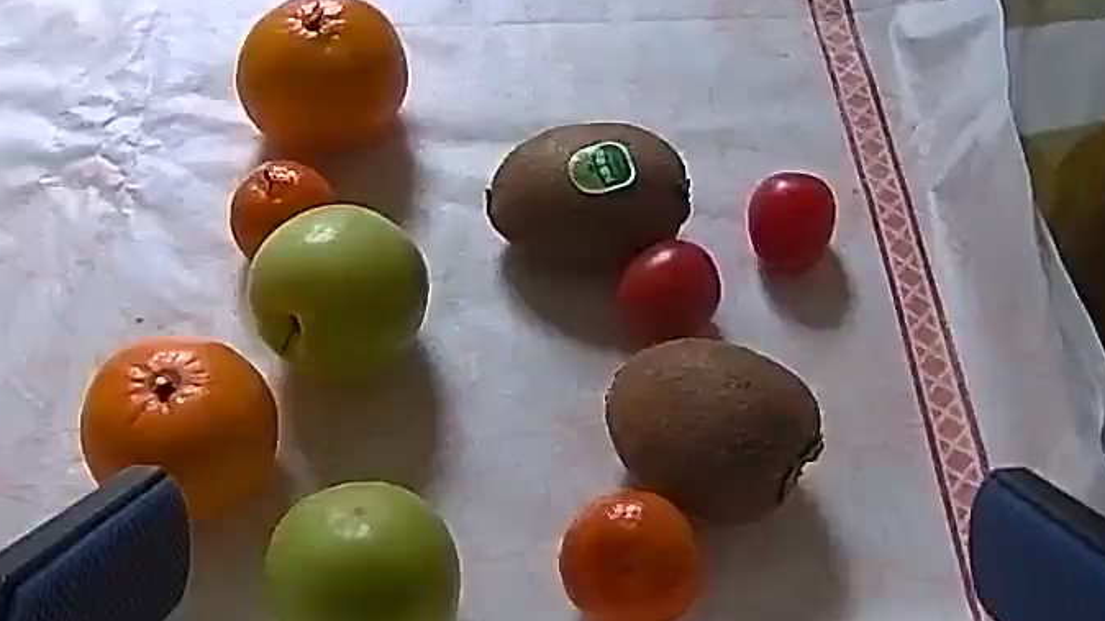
Hey, how wide's the plain kiwi at (710, 421)?
[A] 0.096 metres [B] 0.150 metres [C] 0.061 metres
C
please estimate depth for the big orange at (182, 407)
[A] 0.325 metres [B] 0.158 metres
A
How far away from the viewer does the plain kiwi at (710, 421) sit?
[A] 0.681 metres [B] 0.337 metres [C] 0.969 metres [D] 0.479 metres
B
